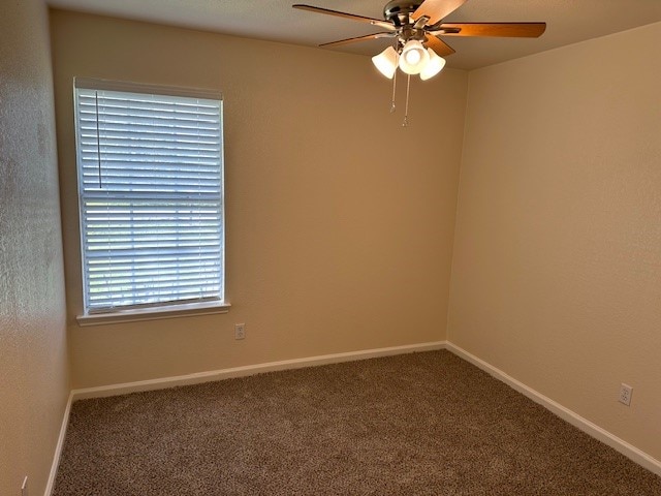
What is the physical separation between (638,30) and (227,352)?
3.25m

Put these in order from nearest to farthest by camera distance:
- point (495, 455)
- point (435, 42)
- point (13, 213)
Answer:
point (13, 213) < point (435, 42) < point (495, 455)

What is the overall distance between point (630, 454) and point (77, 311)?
341 cm

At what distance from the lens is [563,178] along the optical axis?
2.81m

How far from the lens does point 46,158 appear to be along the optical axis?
7.27 ft

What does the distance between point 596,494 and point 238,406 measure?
6.75ft

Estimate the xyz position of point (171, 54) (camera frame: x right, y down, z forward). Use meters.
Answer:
(-1.00, -1.22, 2.73)

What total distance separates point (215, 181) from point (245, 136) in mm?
369

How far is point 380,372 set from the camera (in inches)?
135

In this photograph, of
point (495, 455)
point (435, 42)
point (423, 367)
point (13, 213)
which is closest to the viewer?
point (13, 213)

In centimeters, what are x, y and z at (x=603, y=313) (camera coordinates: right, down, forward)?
(164, 39, 260)

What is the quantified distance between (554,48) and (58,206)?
127 inches

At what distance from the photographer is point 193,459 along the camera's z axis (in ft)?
7.59

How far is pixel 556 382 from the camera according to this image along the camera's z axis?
2.92 m

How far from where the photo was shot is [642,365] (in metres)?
2.41

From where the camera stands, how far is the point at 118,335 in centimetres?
290

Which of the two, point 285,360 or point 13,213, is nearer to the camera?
point 13,213

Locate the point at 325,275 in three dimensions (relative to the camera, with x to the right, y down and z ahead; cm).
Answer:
(-4, 22, 341)

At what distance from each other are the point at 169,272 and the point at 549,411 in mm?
2740

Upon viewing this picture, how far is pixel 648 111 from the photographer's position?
2.34 m

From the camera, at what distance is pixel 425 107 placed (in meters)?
3.47

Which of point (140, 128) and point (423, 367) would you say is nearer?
point (140, 128)

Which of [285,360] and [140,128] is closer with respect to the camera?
[140,128]
